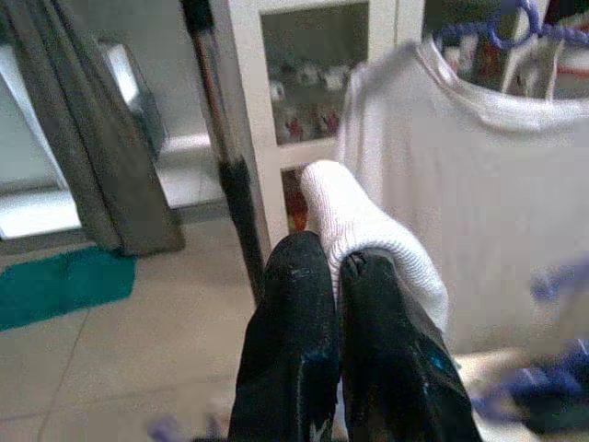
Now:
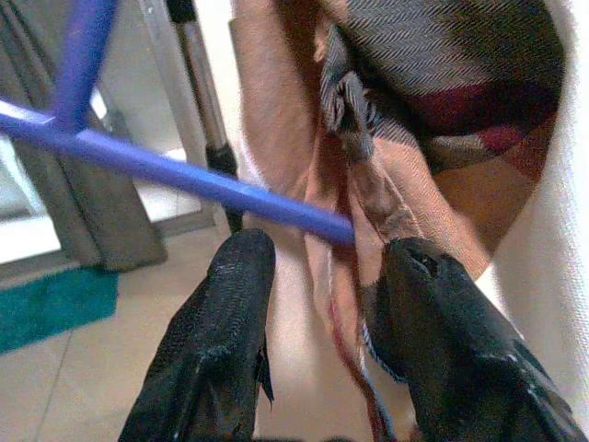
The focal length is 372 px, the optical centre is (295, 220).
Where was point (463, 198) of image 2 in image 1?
moved
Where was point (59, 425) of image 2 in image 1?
[72, 400]
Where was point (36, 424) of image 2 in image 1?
[51, 397]
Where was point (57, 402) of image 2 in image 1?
[71, 378]
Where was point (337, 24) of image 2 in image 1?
moved
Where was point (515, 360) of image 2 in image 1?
on the gripper
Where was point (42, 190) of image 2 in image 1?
[67, 170]
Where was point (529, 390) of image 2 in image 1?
on the gripper
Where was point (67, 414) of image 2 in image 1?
[80, 391]
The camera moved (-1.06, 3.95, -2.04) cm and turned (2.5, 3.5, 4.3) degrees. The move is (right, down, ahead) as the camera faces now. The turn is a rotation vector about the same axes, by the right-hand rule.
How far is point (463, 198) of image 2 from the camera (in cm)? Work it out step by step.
Match in image 1: it moved, so can't triangulate
Estimated depth: about 10.1 cm
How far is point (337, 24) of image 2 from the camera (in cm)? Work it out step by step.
Match in image 1: it moved, so can't triangulate
Estimated depth: about 8.5 cm
